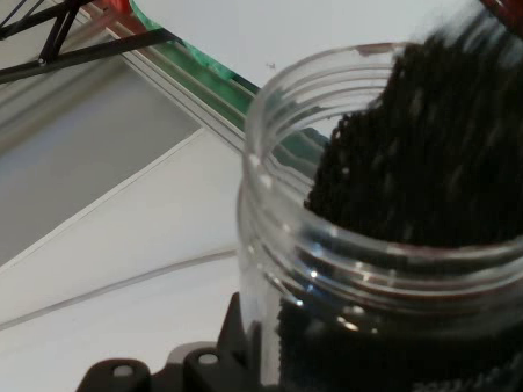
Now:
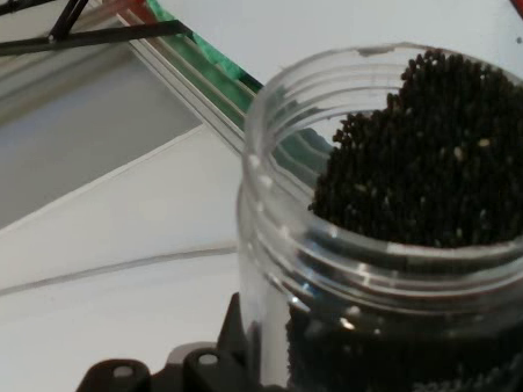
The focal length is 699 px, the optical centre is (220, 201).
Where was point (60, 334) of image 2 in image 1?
[84, 353]
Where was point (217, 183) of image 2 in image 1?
[223, 185]
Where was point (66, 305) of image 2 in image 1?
[87, 323]
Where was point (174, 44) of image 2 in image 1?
[165, 51]
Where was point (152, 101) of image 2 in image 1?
[150, 110]
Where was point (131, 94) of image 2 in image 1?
[129, 106]
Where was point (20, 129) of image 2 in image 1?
[24, 153]
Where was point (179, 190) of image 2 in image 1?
[186, 196]
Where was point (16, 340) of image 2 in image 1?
[42, 363]
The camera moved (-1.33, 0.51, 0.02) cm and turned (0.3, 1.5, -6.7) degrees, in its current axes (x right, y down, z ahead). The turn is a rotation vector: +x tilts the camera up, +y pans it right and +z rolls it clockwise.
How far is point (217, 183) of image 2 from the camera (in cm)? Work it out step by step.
Match in image 1: (223, 185)
Lens distortion: small
Corrected for the turn = (223, 185) rotated by (-0.3, -1.5, 6.7) degrees = (206, 188)
Shift in x = 206 - 217 = -11 px
Pixels from centre = 206 - 220 = -14 px
Depth = (focal length × move right - pixels from centre × move ahead) / shift = (699 × (-1.33) - (-14) × 0.02) / (-11) = (-929.67 - (-0.28)) / (-11) = -929.39 / (-11) = 84.5 cm
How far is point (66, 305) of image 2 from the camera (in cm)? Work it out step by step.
Match in image 1: (87, 323)
Lens distortion: small
Corrected for the turn = (87, 323) rotated by (-0.3, -1.5, 6.7) degrees = (54, 310)
Shift in x = 54 - 66 = -12 px
Pixels from centre = 54 - 220 = -166 px
Depth = (focal length × move right - pixels from centre × move ahead) / shift = (699 × (-1.33) - (-166) × 0.02) / (-12) = (-929.67 - (-3.32)) / (-12) = -926.35 / (-12) = 77.2 cm
